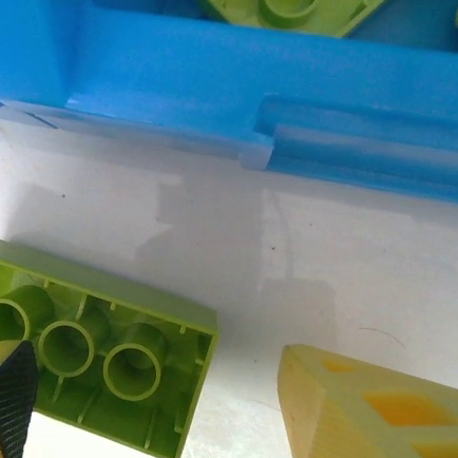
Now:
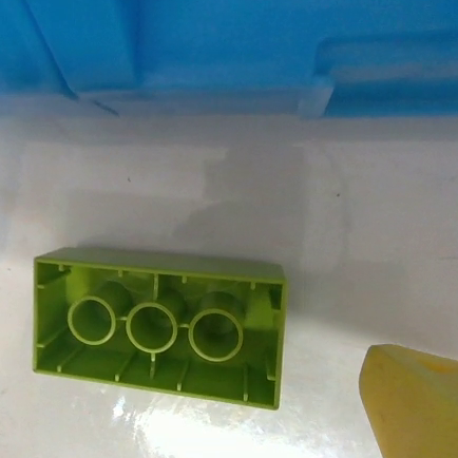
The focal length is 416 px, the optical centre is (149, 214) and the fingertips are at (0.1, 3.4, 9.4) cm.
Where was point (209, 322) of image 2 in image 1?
[129, 355]
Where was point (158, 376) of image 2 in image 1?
[61, 402]
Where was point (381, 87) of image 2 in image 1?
[326, 152]
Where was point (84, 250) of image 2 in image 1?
[14, 248]
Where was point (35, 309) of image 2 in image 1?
out of view
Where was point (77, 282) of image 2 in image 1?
out of view
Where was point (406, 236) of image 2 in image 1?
[335, 300]
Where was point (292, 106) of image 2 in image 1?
[233, 155]
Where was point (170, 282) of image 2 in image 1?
[98, 303]
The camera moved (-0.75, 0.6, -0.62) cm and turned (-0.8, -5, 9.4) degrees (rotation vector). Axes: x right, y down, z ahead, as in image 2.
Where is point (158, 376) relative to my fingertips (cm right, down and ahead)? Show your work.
In image 1: (61, 402)
Lens distortion: small
Corrected for the turn = (61, 402) rotated by (0.8, 5, -9.4) degrees = (129, 402)
Parallax in x = 129 − 158 = -29 px
Pixels from centre = 129 − 149 = -20 px
Depth = (focal length × move right − pixels from centre × move ahead) / parallax = (416 × (-0.75) − (-20) × (-0.62)) / (-29) = (-312 − 12.4) / (-29) = -324.4 / (-29) = 11.2 cm
Right of the camera = (x − centre x) × depth / focal length = (158 − 149) × 11.2 / 416 = 0.2 cm
Down from the camera = (y − centre y) × depth / focal length = (376 − 214) × 11.2 / 416 = 4.4 cm
From the fingertips = (right, down, depth) − fingertips = (0.2, 4.4, 11.2) − (0.1, 3.4, 9.4) = (0.1, 1.0, 1.8) cm
Between the fingers? maybe
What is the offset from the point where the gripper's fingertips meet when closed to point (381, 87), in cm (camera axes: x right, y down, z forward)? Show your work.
In image 1: (326, 152)
Lens distortion: small
Corrected for the turn = (326, 152) rotated by (0.8, 5, -9.4) degrees = (357, 111)
Parallax in x = 357 − 381 = -24 px
Pixels from centre = 357 − 149 = 208 px
Depth = (focal length × move right − pixels from centre × move ahead) / parallax = (416 × (-0.75) − 208 × (-0.62)) / (-24) = (-312 − (-128.96)) / (-24) = -183.04 / (-24) = 7.6 cm
Right of the camera = (x − centre x) × depth / focal length = (381 − 149) × 7.6 / 416 = 4.2 cm
Down from the camera = (y − centre y) × depth / focal length = (87 − 214) × 7.6 / 416 = -2.3 cm
From the fingertips = (right, down, depth) − fingertips = (4.2, -2.3, 7.6) − (0.1, 3.4, 9.4) = (4.1, -5.7, -1.8) cm
Between the fingers? no
